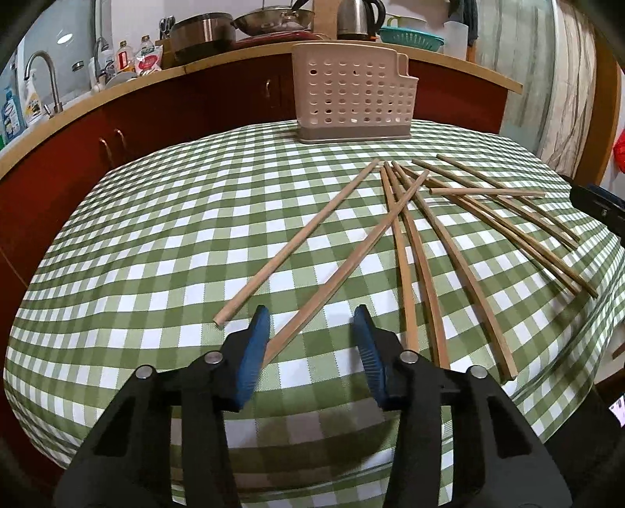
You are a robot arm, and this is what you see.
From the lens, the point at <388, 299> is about 0.136 m away.
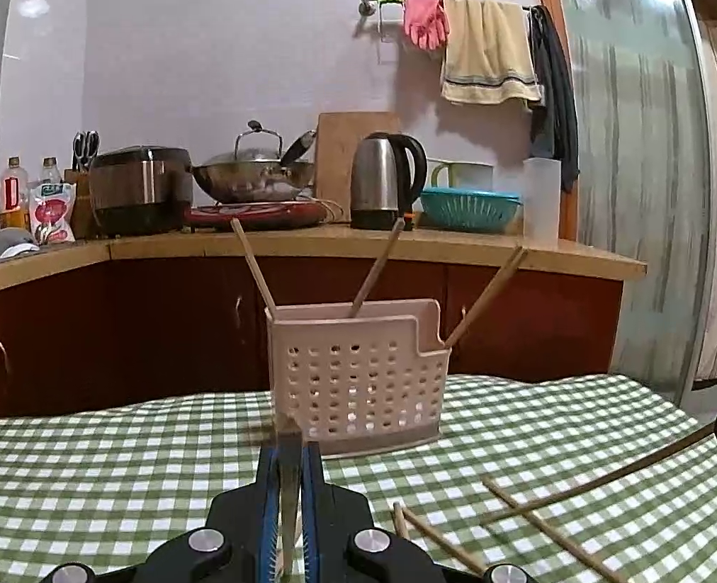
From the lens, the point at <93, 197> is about 0.944 m away.
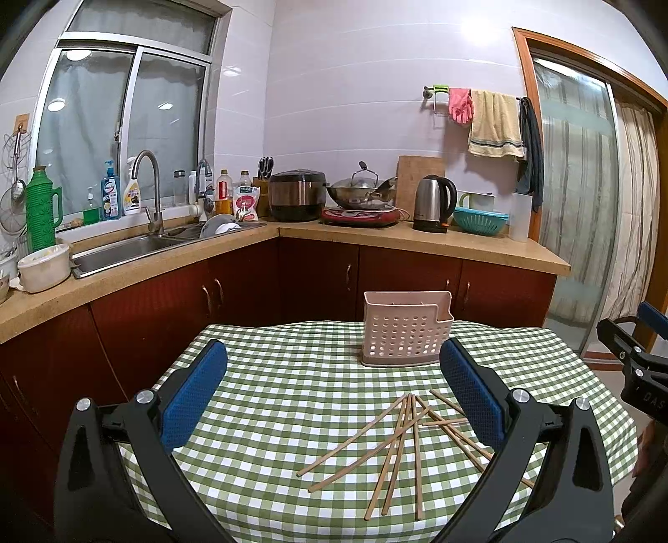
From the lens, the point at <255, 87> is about 1.391 m away.
